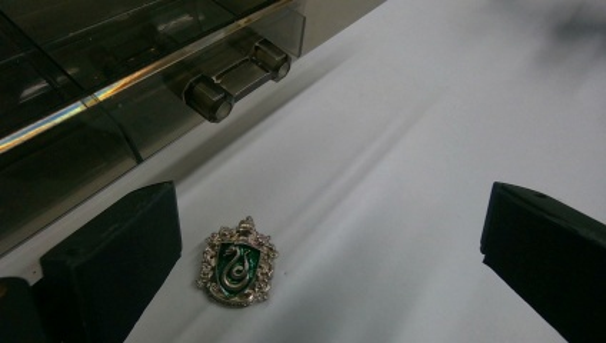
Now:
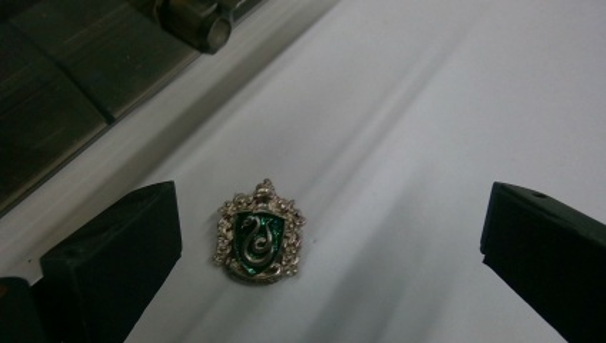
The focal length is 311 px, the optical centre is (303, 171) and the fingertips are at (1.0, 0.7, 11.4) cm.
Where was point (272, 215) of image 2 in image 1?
[250, 246]
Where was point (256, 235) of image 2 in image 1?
[235, 263]
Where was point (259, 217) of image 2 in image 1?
[239, 248]
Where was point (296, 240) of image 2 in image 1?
[269, 270]
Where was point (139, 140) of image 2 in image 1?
[144, 176]
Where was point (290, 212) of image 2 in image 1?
[266, 245]
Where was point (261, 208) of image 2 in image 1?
[242, 240]
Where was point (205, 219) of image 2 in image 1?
[192, 247]
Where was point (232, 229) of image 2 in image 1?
[215, 256]
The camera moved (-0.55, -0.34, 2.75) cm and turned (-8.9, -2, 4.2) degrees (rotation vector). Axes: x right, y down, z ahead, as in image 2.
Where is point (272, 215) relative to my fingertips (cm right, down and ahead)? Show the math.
In image 1: (250, 246)
Lens distortion: small
Without the rotation = (250, 246) rotated by (8.9, 2, -4.2) degrees = (266, 199)
Parallax in y = 199 - 215 = -16 px
Pixels from centre = 199 - 171 = 28 px
Depth = (focal length · move down - pixels from centre · move ahead) / parallax = (311 · (-0.34) - 28 · 2.75) / (-16) = (-105.74 - 77) / (-16) = -182.74 / (-16) = 11.4 cm
Right of the camera = (x - centre x) · depth / focal length = (272 - 303) · 11.4 / 311 = -1.1 cm
Down from the camera = (y - centre y) · depth / focal length = (215 - 171) · 11.4 / 311 = 1.6 cm
From the fingertips = (right, down, depth) - fingertips = (-1.1, 1.6, 11.4) - (1.0, 0.7, 11.4) = (-2.1, 0.9, 0.0) cm
Between the fingers? maybe
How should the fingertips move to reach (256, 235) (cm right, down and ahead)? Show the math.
In image 1: (235, 263)
Lens distortion: small
Without the rotation = (235, 263) rotated by (8.9, 2, -4.2) degrees = (253, 216)
Parallax in y = 216 - 235 = -19 px
Pixels from centre = 216 - 171 = 45 px
Depth = (focal length · move down - pixels from centre · move ahead) / parallax = (311 · (-0.34) - 45 · 2.75) / (-19) = (-105.74 - 123.75) / (-19) = -229.49 / (-19) = 12.1 cm
Right of the camera = (x - centre x) · depth / focal length = (256 - 303) · 12.1 / 311 = -1.8 cm
Down from the camera = (y - centre y) · depth / focal length = (235 - 171) · 12.1 / 311 = 2.5 cm
From the fingertips = (right, down, depth) - fingertips = (-1.8, 2.5, 12.1) - (1.0, 0.7, 11.4) = (-2.8, 1.8, 0.7) cm
Between the fingers? no
